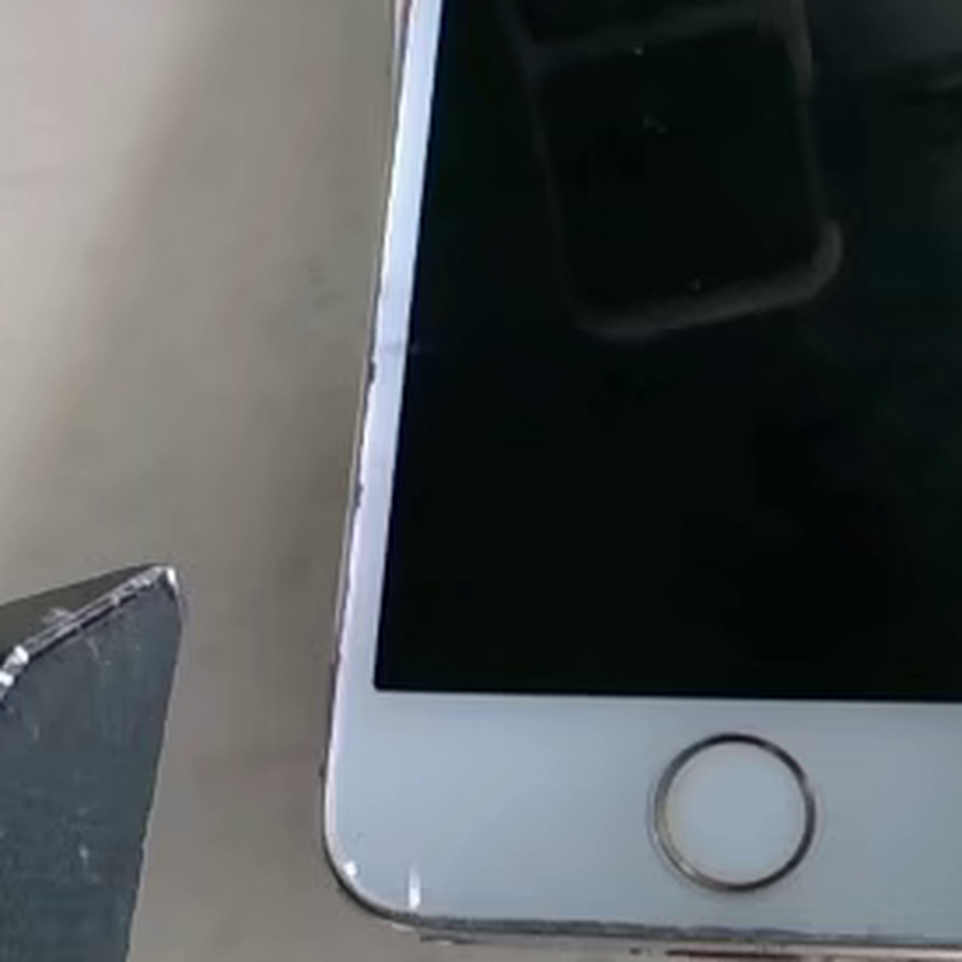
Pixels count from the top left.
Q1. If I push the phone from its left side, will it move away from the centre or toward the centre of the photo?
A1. Away from the centre.

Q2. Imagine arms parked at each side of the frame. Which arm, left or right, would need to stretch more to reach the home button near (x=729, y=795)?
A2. Left.

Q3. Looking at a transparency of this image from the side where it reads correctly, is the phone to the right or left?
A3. Right.

